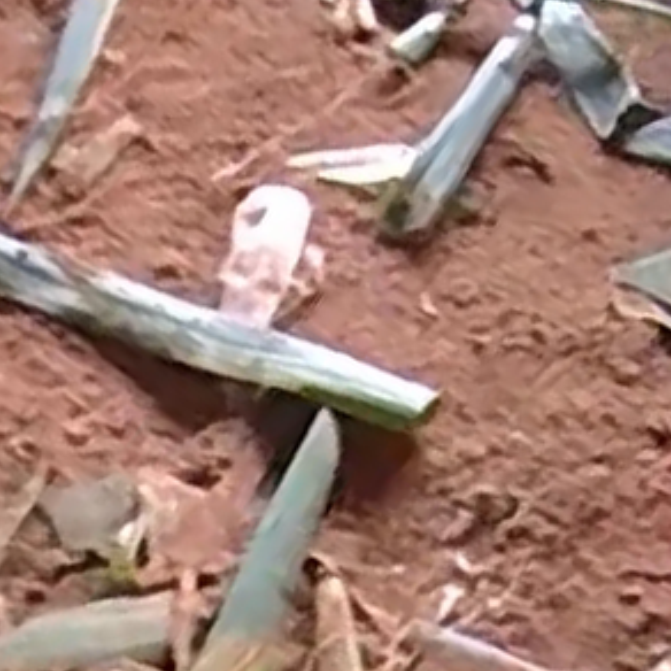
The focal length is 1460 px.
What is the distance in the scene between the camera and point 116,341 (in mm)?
541

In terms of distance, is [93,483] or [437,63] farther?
[437,63]

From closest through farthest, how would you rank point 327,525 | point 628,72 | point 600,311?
point 327,525 < point 600,311 < point 628,72

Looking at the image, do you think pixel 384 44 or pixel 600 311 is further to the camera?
pixel 384 44

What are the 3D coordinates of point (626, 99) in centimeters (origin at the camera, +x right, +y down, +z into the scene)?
(12.0, -9.7, 59.7)

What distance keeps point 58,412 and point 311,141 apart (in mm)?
153

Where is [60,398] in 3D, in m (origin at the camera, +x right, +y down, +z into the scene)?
(-0.097, 0.023, 0.533)

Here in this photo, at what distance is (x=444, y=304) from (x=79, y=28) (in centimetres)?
20.4

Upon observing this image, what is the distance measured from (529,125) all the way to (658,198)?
0.06 metres

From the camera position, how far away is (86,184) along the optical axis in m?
0.59

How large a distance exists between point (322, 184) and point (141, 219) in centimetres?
7.1

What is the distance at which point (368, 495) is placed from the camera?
499 mm

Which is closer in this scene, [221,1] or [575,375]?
[575,375]

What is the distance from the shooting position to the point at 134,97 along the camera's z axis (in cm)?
61.2

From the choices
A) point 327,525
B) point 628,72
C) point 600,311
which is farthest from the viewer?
point 628,72

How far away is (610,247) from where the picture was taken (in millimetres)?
560

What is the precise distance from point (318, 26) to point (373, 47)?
0.03m

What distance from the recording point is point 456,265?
552mm

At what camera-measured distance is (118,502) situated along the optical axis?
49.8cm

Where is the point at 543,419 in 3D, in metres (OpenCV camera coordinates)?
(0.074, 0.030, 0.514)

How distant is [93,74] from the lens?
61.7 cm

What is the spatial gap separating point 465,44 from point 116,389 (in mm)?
211

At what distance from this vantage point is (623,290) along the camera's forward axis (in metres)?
0.55
